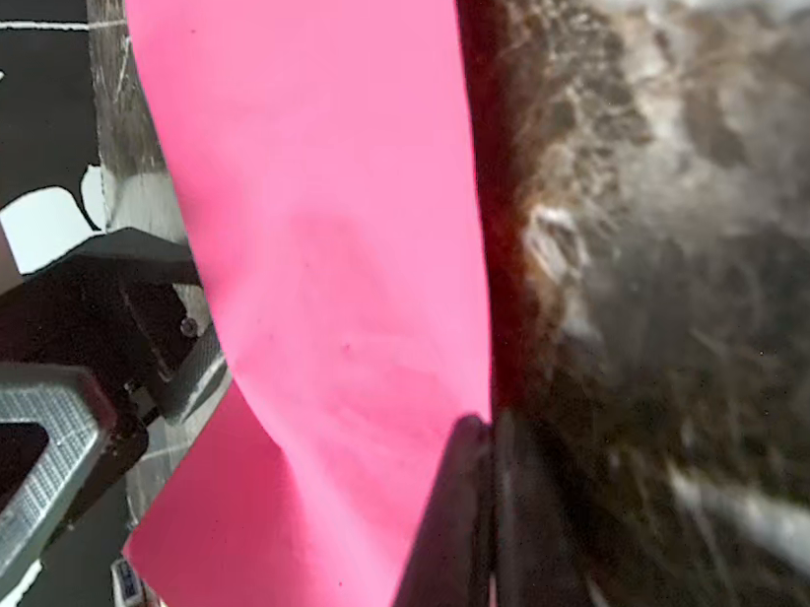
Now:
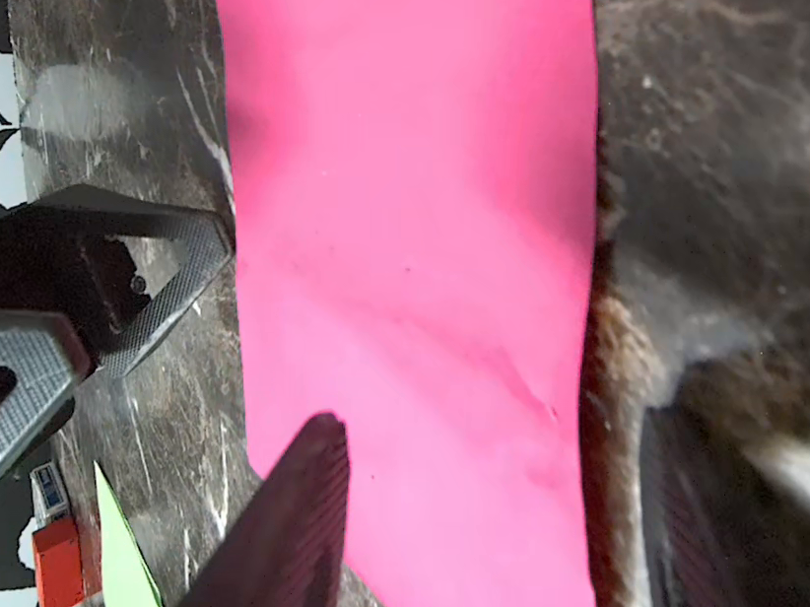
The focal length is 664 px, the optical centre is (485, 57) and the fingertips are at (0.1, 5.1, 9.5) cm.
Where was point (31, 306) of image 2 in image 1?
[67, 360]
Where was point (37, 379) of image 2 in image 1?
[68, 436]
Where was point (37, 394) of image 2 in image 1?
[69, 451]
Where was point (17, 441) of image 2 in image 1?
[56, 498]
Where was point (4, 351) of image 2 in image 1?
[34, 407]
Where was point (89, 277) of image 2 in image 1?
[135, 325]
